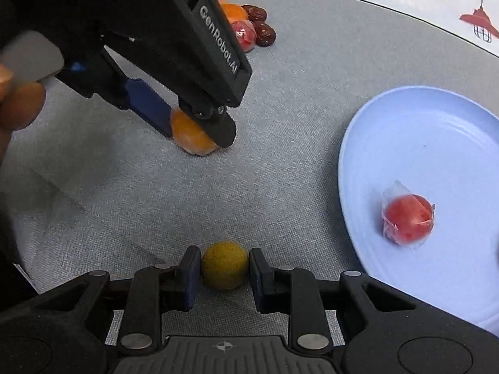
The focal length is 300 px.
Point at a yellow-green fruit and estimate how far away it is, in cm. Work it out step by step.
Location: (223, 264)
Endpoints: (225, 240), (225, 291)
Size in the image = 291 − 240 = 51 px
Actual size ≈ 2.3 cm
Distance = focal length × actual size / size in the image = 300 × 2.3 / 51 = 13.5 cm
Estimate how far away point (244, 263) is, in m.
0.129
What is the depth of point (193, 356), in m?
0.052
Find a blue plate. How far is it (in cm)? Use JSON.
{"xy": [381, 140], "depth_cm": 19.7}
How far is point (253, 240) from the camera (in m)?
0.177
